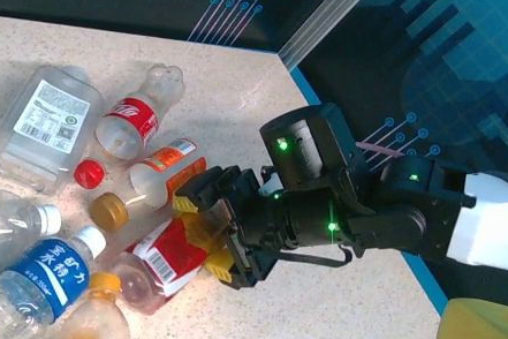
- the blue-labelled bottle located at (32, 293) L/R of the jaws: left
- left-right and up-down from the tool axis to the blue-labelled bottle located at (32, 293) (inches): left: 5.7, down: 7.4
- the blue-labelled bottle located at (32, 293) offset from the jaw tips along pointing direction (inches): 7.8
